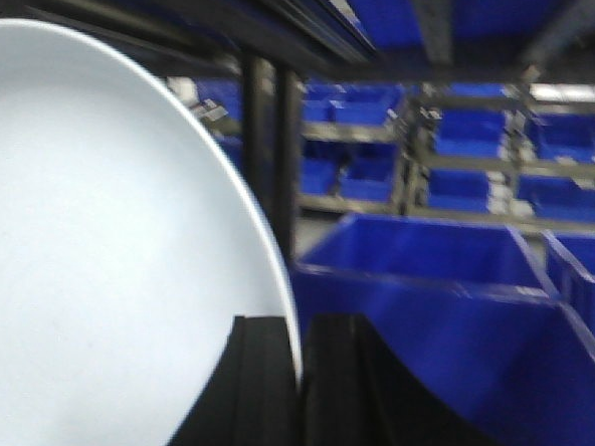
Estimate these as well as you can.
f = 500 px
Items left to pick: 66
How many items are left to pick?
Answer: 66 items
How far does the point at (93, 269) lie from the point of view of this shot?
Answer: 15 centimetres
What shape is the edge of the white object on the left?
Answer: Curved, like part of an oval
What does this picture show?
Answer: It shows a large white rounded object close to the camera, with blurry blue bins or panels on what looks like racking behind it.
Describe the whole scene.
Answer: A smooth, white, rounded object fills the left side of the view, very close to the camera. Behind it, out of focus, are blue bins or panels set in rows among dark and grey frames. Dark shapes, probably part of the gripper, show at the bottom.
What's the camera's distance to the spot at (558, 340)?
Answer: 58 centimetres
